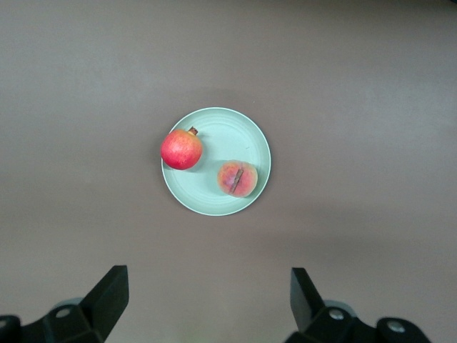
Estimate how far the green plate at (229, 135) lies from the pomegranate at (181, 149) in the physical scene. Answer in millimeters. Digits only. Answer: 114
